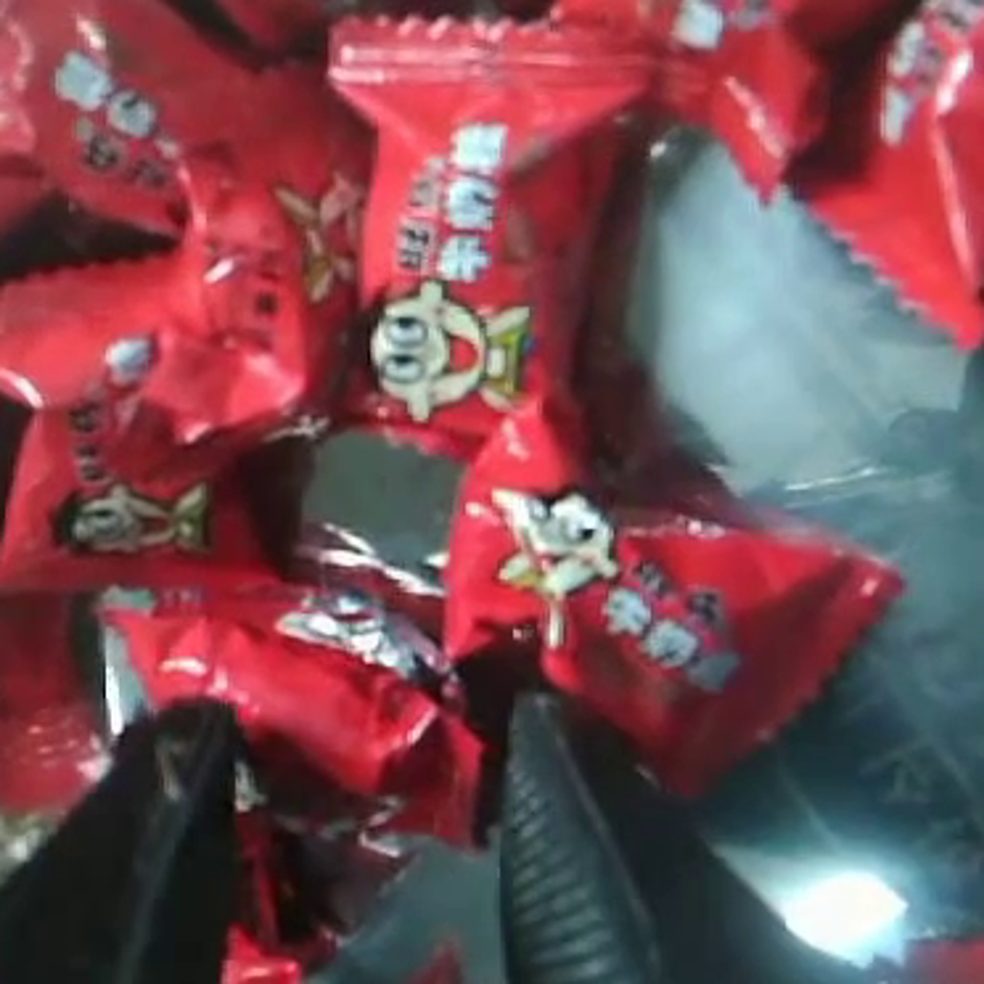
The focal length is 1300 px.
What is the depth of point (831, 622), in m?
0.107
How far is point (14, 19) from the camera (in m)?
0.114
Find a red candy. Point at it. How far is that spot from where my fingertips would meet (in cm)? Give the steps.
Where the fingertips would meet: at (376, 788), depth ≈ 12.0 cm
Red candy: at (694, 628), depth ≈ 10.7 cm
Ahead = object depth - fingertip depth = 10.7 - 12.0 = -1.3 cm
Right of the fingertips ≈ 2.6 cm
Down from the fingertips ≈ -1.7 cm
Distance = √(ahead² + right² + down²) = √((-1.3)² + 2.6² + (-1.7)²) = 3.4 cm
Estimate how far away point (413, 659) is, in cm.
12.1
